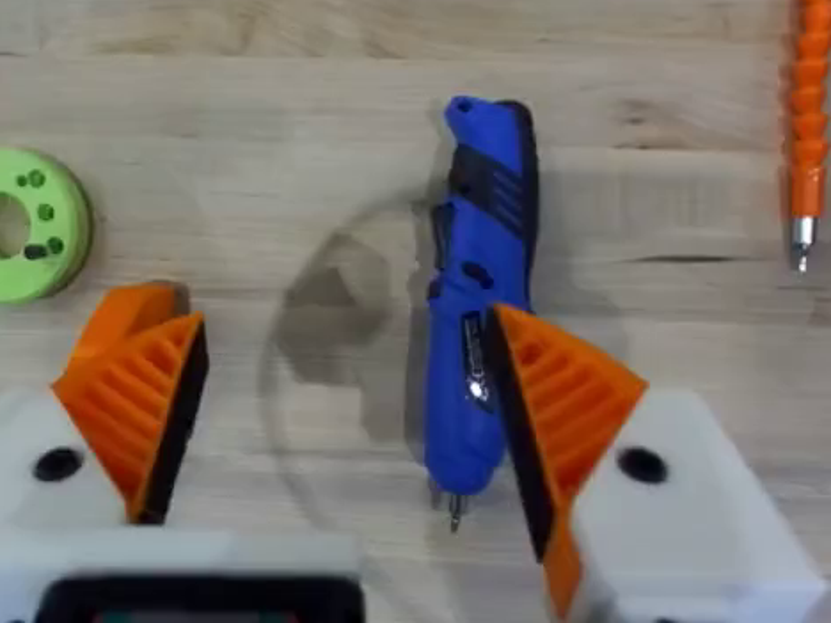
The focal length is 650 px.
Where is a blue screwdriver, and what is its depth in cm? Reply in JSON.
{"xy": [487, 215], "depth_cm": 32.6}
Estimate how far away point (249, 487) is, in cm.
38.3
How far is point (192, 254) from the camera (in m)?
0.377
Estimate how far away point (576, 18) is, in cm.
35.4
